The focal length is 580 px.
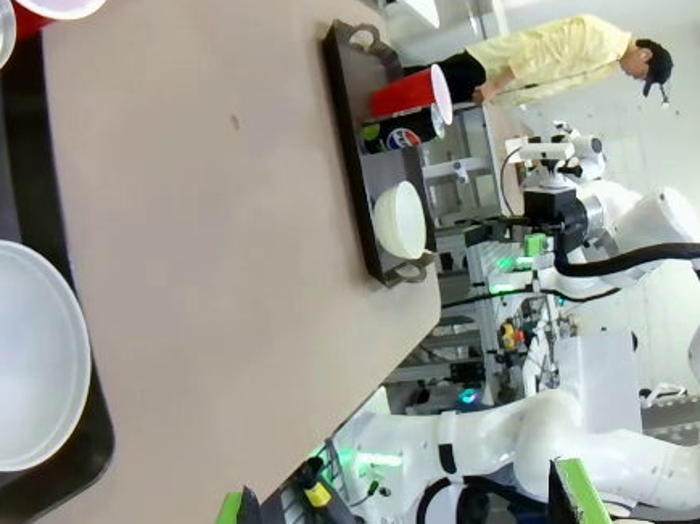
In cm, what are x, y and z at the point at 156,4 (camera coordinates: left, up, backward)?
(18.6, 24.8, -50.3)

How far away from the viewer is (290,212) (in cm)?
68.6

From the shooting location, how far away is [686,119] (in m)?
4.054

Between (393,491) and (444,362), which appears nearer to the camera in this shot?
(393,491)

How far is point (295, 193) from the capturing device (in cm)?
70.3

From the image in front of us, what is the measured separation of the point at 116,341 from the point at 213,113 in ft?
0.859

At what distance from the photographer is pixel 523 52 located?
2176 millimetres

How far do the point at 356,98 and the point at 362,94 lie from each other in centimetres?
3.3

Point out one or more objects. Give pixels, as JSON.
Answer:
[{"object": "red cup", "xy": [411, 90]}]

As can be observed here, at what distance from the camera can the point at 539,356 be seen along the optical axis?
2412 mm

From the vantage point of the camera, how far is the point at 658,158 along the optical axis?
4158 mm

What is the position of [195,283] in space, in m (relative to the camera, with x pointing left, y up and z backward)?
(0.141, -0.019, -0.519)

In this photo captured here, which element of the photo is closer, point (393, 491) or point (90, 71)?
point (90, 71)

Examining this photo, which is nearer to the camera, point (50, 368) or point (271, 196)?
point (50, 368)

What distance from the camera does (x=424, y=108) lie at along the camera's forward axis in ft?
2.655

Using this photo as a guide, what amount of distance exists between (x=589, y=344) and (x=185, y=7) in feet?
7.187

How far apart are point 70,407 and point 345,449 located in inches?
27.81

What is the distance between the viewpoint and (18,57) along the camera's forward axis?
0.323 m
